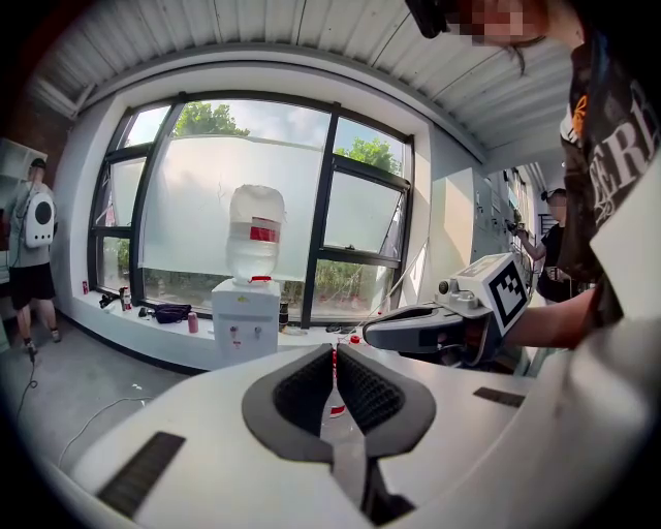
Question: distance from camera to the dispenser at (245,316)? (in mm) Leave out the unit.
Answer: 622

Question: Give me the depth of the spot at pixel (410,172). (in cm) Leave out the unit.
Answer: 144

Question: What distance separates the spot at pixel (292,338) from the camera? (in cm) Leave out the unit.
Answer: 111

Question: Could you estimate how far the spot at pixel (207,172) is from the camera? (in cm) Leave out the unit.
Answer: 102

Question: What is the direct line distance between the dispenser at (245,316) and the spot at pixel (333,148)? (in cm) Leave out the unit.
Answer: 146

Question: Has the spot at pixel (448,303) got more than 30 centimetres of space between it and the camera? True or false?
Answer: False.

